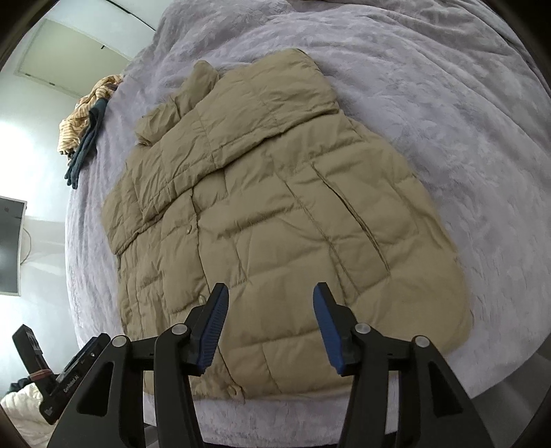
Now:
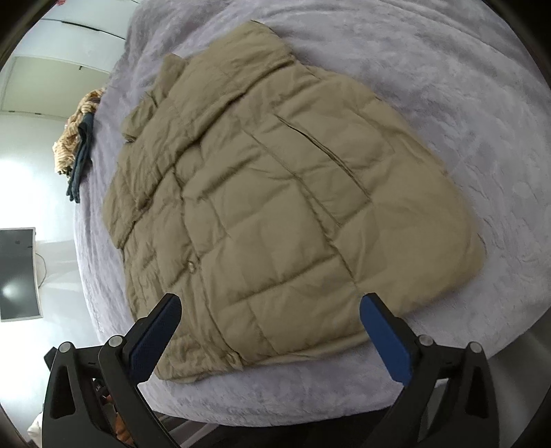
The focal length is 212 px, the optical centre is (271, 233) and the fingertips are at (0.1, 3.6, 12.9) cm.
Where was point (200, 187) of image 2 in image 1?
[224, 225]
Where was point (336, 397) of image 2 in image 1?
[327, 430]
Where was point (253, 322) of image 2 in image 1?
[264, 364]
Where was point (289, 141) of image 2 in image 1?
[325, 201]
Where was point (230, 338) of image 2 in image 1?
[237, 375]
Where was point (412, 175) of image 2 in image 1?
[429, 257]
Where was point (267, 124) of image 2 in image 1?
[303, 175]
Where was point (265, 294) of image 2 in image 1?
[280, 342]
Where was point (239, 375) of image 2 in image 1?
[234, 403]
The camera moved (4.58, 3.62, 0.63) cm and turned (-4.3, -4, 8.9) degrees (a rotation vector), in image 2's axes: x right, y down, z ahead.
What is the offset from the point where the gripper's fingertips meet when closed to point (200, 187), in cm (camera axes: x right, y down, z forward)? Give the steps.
Match in image 1: (224, 225)
Lens distortion: small
With the camera's turn undone = (224, 225) rotated by (4.3, 4, -8.9) degrees = (237, 215)
Shift in x = 237 - 200 = 37 px
Pixels from centre = 237 - 271 = -34 px
Depth = (focal length * move right - pixels from centre * move ahead) / shift = (212 * 4.58 - (-34) * 0.63) / 37 = (970.96 - (-21.42)) / 37 = 992.38 / 37 = 26.8 cm
Right of the camera: about -9.5 cm
Down from the camera: about -6.1 cm
From the fingertips = (right, down, depth) - fingertips = (-9.5, -6.1, 26.8) - (0.1, 3.6, 12.9) = (-9.6, -9.7, 13.9) cm
Between the fingers? no
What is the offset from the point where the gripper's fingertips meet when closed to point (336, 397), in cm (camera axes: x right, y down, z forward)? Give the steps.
Match in image 1: (327, 430)
Lens distortion: too large to triangulate
Estimated depth: about 18.7 cm
Right of the camera: about 7.8 cm
Down from the camera: about 19.5 cm
From the fingertips = (right, down, depth) - fingertips = (7.8, 19.5, 18.7) - (0.1, 3.6, 12.9) = (7.7, 15.9, 5.8) cm
Between the fingers? no
